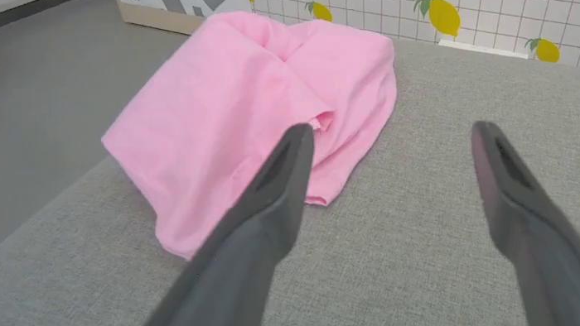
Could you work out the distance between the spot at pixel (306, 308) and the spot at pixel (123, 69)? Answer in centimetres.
119.0cm

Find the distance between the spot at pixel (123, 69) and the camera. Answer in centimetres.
126.2cm

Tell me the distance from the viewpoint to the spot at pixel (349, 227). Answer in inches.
10.5in

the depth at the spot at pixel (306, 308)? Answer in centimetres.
23.6cm

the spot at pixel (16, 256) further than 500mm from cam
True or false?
False

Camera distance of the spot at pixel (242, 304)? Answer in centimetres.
7.3cm

